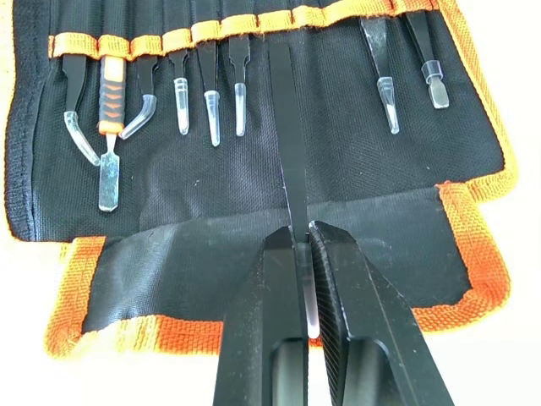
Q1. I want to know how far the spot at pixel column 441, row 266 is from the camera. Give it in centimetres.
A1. Approximately 11.0 cm.

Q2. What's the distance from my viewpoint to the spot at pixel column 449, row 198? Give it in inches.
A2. Approximately 4.8 in.

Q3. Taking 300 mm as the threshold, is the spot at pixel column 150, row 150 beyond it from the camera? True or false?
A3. False.

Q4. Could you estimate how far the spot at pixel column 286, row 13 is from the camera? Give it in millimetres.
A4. Approximately 157 mm.

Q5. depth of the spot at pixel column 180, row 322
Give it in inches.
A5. Approximately 3.9 in.

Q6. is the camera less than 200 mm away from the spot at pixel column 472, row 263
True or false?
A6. True.

